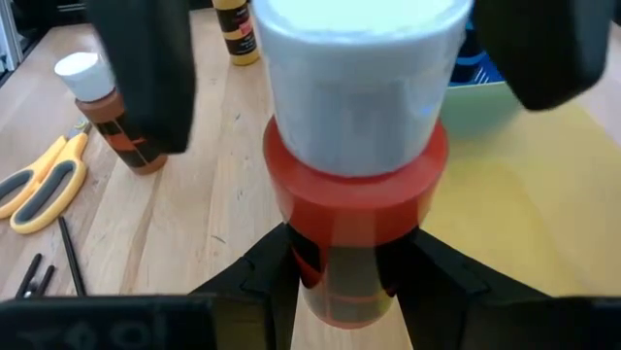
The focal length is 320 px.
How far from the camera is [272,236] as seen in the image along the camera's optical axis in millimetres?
89

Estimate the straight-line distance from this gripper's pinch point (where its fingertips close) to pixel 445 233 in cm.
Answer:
13.4

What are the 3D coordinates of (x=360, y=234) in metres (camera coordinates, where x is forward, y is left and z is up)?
(0.064, -0.010, -0.012)

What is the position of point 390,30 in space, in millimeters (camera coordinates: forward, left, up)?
(41, -10, 19)

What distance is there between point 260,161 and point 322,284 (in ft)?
0.644

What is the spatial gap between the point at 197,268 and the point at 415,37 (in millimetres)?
213

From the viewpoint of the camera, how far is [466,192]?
9.19 inches

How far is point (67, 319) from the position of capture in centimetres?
3.6

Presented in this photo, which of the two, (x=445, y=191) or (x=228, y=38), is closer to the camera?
(x=445, y=191)

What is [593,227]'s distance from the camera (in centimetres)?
20.2

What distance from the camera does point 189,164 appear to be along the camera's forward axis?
0.274 m

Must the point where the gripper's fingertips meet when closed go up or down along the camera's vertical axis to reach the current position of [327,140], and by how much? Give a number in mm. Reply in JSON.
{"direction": "up", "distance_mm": 25}

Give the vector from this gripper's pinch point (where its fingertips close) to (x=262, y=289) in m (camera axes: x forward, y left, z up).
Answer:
(-0.048, 0.020, -0.003)

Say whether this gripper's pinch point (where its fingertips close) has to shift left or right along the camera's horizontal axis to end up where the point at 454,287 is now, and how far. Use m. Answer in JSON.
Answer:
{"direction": "right", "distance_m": 0.018}

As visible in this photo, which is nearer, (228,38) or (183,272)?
(183,272)

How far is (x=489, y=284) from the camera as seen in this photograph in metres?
0.062

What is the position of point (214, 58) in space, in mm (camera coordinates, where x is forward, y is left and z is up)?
(375, 116, 141)

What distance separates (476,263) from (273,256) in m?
0.047

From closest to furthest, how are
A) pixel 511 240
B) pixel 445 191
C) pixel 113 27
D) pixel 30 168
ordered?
1. pixel 113 27
2. pixel 511 240
3. pixel 445 191
4. pixel 30 168

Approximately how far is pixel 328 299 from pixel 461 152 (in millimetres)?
205

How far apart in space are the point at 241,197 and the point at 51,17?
45.8 cm

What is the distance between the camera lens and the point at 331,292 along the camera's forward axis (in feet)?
0.278

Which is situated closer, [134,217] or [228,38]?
[134,217]

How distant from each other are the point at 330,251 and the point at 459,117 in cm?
19.6

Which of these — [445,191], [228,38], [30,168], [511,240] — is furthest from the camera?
[228,38]

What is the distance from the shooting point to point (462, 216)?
0.728 ft

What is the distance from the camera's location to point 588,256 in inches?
7.43
